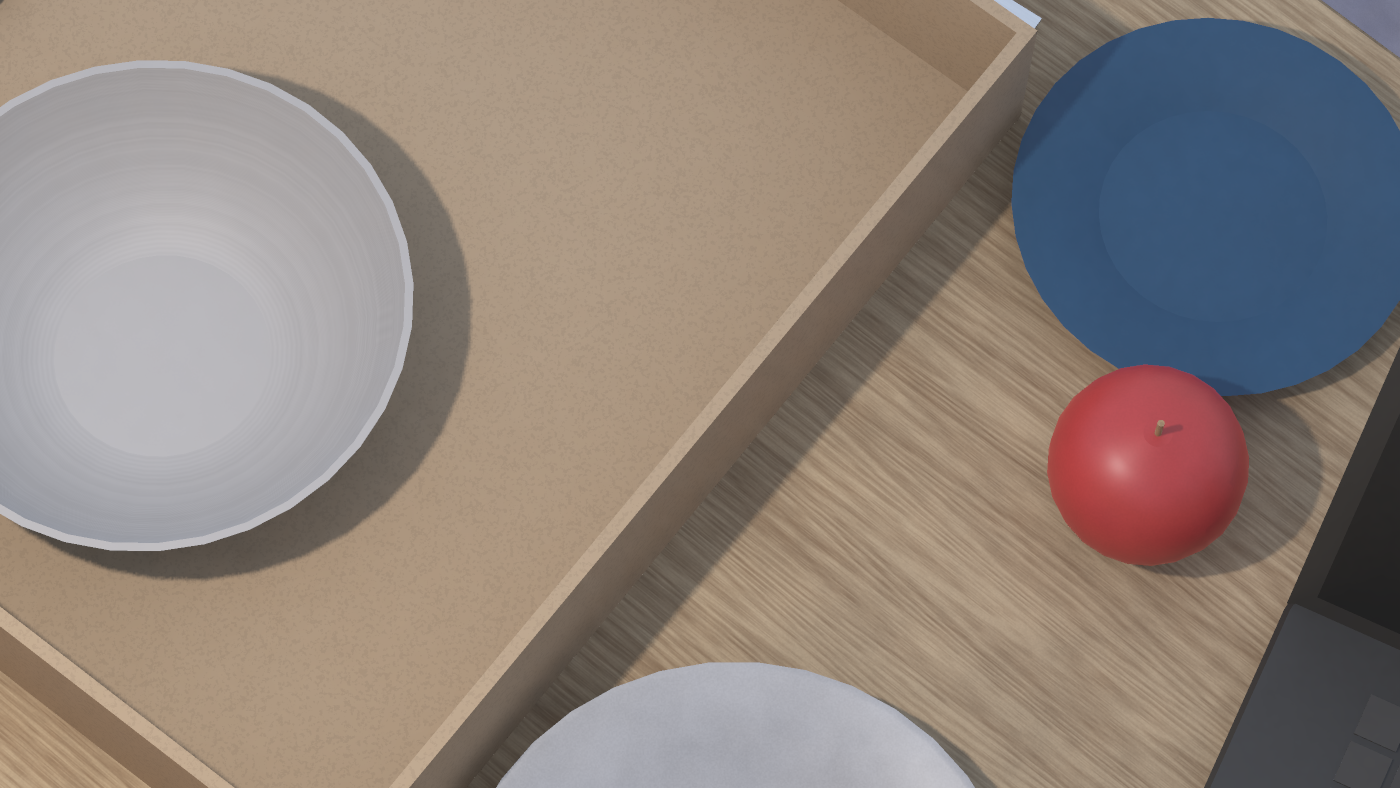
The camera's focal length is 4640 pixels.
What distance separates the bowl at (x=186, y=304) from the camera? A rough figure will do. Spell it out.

six feet

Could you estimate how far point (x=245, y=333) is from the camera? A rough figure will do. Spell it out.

six feet

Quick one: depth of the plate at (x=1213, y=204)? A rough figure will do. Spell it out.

six feet

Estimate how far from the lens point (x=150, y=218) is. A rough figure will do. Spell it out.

six feet

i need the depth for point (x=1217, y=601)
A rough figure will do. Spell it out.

five feet

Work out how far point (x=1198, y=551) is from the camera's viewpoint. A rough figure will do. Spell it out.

five feet

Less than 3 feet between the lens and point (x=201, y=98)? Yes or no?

no

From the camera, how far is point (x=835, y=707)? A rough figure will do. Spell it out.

five feet

